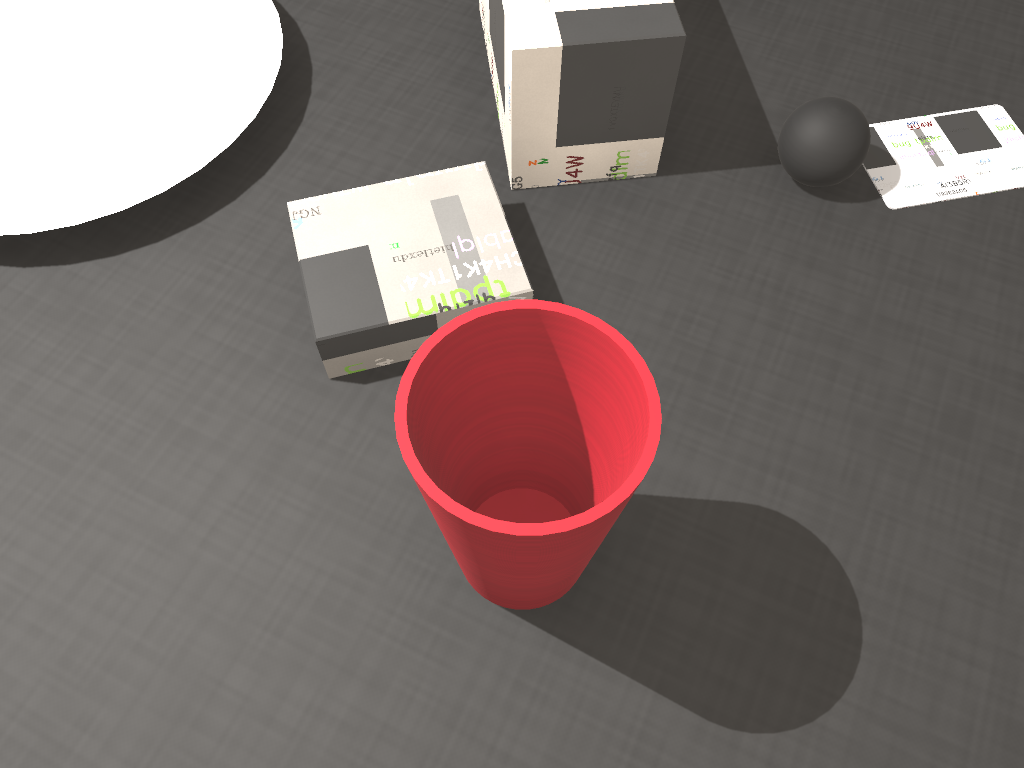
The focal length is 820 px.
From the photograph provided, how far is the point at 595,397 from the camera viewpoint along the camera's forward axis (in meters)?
0.24

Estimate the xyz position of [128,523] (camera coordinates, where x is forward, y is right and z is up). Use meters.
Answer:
(0.303, -0.142, -0.052)

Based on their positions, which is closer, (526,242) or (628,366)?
(628,366)

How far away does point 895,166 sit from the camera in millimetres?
393

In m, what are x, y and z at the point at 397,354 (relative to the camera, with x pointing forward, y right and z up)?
(0.332, -0.047, 0.012)

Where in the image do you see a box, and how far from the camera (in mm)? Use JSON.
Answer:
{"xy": [402, 263], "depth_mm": 327}

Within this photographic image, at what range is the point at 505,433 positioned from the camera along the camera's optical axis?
0.27 m

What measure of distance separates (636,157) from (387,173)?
0.387 feet

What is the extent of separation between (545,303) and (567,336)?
12 mm

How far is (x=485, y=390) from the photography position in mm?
249

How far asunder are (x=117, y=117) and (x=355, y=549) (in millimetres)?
259

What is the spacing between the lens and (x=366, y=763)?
0.862 ft

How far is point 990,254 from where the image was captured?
368 mm

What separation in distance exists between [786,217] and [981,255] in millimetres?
87

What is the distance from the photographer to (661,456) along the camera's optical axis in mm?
317

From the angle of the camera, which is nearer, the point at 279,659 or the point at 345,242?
the point at 279,659

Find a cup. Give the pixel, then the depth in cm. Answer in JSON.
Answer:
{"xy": [526, 441], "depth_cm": 27.9}

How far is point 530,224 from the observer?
37.5 cm
